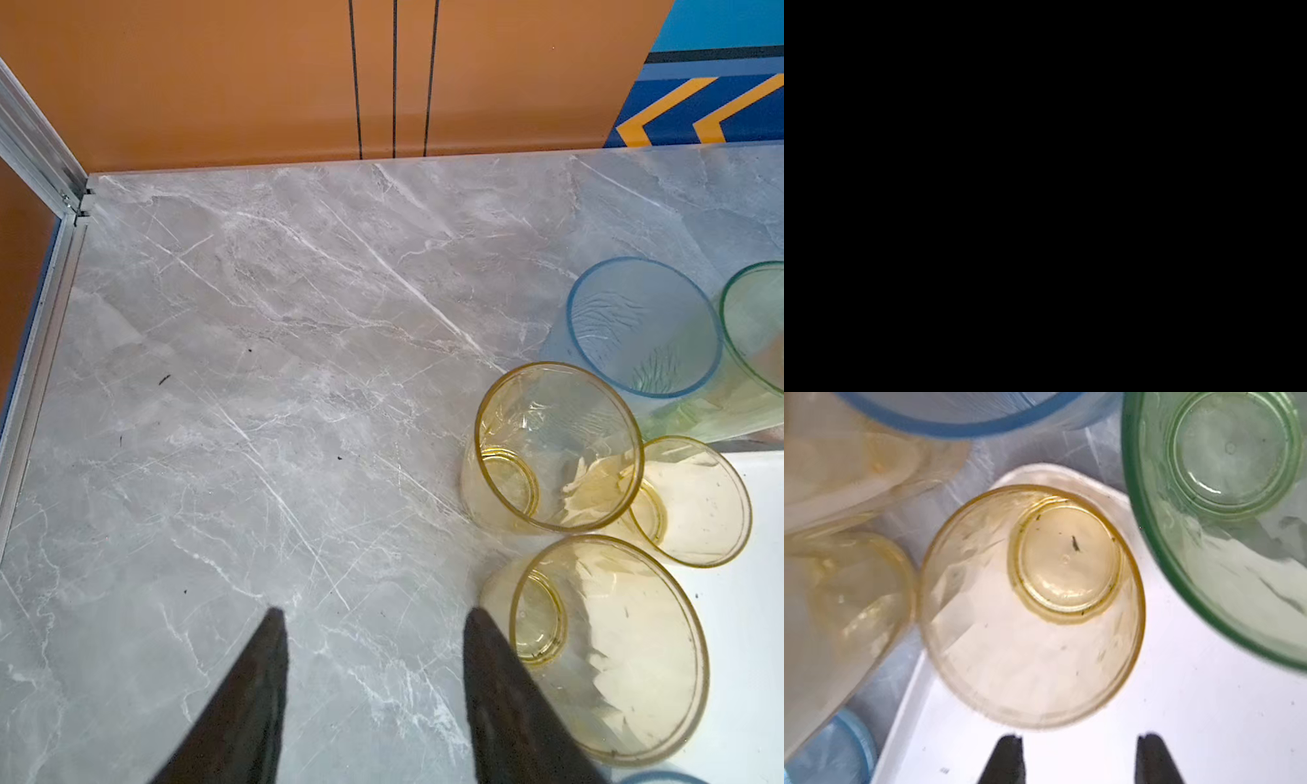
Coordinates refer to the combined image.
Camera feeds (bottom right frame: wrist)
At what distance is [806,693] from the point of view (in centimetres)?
17.3

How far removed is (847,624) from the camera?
197 millimetres

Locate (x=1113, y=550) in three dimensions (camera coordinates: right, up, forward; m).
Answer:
(0.032, 0.017, 0.222)

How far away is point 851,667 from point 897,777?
96 mm

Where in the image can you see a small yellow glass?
(1033, 605)

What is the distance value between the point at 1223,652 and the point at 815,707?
0.165 metres

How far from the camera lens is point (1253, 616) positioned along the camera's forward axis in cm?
9.3

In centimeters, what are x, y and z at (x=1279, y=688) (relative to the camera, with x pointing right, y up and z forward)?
(10.8, -4.1, 22.7)

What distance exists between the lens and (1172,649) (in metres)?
0.233

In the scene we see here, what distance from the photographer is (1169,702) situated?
0.786 ft

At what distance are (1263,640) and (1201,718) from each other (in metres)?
0.158

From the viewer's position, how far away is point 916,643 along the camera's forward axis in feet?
0.863

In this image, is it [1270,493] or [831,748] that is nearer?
[1270,493]

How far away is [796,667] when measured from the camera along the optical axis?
0.540ft

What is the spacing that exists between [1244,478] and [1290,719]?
10.5 centimetres

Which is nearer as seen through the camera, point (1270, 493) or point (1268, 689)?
point (1270, 493)

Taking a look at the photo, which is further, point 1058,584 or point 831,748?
point 831,748

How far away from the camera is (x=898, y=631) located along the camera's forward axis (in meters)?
0.248
